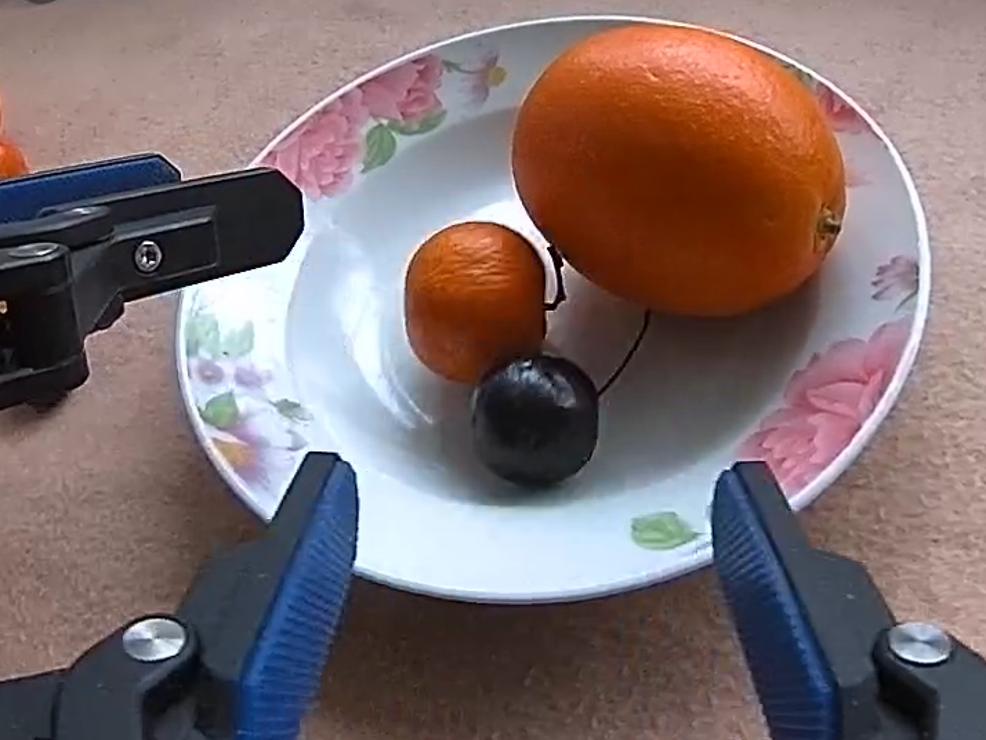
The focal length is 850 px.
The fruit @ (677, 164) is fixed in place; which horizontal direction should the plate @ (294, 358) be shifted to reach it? right
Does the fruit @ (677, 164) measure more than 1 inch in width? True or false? true
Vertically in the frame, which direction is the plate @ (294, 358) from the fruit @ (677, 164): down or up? down
